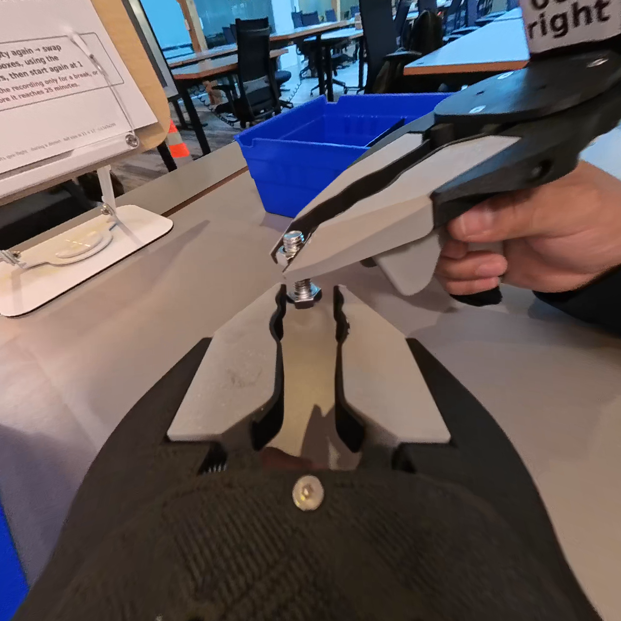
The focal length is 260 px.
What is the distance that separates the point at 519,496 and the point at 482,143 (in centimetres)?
11.8

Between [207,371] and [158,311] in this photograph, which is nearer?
[207,371]

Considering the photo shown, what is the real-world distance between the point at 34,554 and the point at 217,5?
777.7cm

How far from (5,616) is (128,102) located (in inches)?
16.50

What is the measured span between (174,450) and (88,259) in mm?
417

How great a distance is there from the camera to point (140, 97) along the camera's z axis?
299mm

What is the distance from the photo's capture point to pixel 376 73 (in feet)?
6.081

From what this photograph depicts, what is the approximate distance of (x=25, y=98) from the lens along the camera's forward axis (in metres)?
0.237

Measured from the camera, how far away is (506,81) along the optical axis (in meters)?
0.128

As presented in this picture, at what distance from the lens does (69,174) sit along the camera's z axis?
0.270m

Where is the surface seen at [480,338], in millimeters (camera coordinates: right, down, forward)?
(138, 23, 213)

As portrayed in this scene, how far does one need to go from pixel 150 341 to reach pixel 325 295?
0.574 ft

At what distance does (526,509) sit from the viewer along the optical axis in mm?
51

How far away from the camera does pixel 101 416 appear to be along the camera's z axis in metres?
0.205

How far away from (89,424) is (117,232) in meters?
0.314

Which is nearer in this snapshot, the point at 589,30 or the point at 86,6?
the point at 589,30

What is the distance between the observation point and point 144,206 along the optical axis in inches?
18.31

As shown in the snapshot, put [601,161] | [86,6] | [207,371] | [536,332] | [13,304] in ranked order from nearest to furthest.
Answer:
[207,371], [536,332], [86,6], [13,304], [601,161]

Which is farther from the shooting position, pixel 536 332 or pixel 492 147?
pixel 536 332

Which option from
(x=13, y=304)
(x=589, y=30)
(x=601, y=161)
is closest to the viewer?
(x=589, y=30)

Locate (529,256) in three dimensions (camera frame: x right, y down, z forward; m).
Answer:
(0.133, -0.032, 0.159)

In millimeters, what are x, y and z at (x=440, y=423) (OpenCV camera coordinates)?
(33, 29, 66)

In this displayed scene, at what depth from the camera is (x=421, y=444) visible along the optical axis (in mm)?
62
